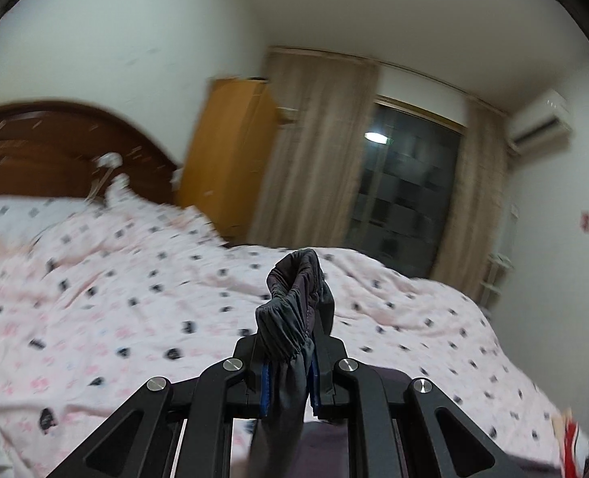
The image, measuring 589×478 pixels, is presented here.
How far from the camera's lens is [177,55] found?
3.737ft

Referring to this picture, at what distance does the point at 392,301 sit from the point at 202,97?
1.80 meters

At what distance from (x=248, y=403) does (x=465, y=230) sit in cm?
240.8

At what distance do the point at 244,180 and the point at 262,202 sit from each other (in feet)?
1.38

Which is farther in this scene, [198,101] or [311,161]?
[311,161]

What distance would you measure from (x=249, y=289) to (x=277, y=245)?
4.673 ft

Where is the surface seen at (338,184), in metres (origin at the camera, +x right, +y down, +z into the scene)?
(0.378, -0.470, 2.094)

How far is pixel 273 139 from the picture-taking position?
6.934ft

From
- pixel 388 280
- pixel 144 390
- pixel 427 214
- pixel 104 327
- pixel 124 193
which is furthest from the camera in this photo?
pixel 427 214

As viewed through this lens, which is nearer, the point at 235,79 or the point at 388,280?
the point at 388,280

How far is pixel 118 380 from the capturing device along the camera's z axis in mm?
234

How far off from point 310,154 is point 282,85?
0.84m

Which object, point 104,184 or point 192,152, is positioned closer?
point 104,184

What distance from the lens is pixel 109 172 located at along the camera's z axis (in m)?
0.95

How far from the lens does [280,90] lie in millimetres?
2155

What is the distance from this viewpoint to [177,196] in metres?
1.61

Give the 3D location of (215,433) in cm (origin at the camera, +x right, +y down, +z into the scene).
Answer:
(-1.9, 4.8, 4.5)

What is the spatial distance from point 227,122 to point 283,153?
71.0 centimetres

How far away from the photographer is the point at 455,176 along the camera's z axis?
197.5 cm

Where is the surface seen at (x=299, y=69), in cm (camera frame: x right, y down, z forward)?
(7.0, -174.4, 211.4)

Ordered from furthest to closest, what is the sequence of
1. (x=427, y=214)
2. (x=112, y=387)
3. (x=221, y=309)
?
1. (x=427, y=214)
2. (x=221, y=309)
3. (x=112, y=387)

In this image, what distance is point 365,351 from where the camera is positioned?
57.2 cm

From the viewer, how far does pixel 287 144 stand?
215.9 cm
